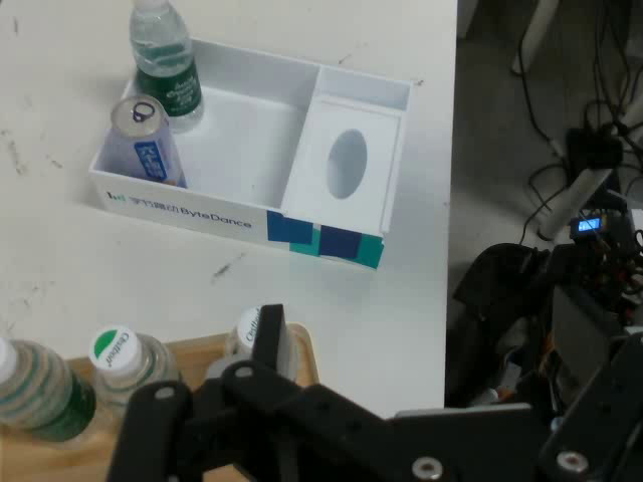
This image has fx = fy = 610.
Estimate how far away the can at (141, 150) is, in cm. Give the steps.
Actual size ≈ 8.3 cm
Endpoints: (126, 99), (150, 180)
Apparent size = √((150 - 126)² + (180 - 99)²) = 84 px
Depth = focal length × actual size / apparent size = 610 × 8.3 / 84 = 60.3 cm
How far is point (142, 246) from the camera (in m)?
0.650
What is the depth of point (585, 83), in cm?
175.2
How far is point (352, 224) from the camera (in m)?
0.596
